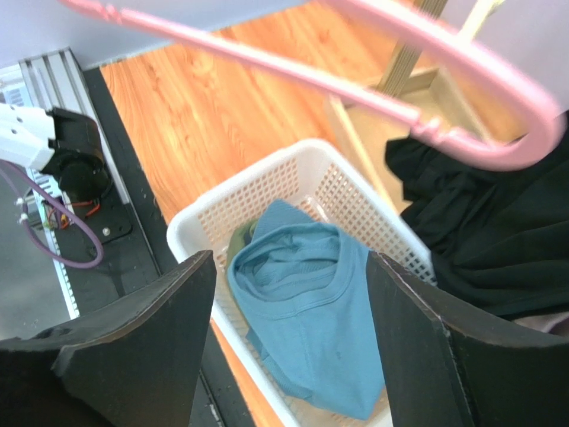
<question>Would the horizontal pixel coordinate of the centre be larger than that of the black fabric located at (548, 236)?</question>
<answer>no</answer>
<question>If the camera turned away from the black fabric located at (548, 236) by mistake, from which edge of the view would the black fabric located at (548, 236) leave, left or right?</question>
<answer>right</answer>
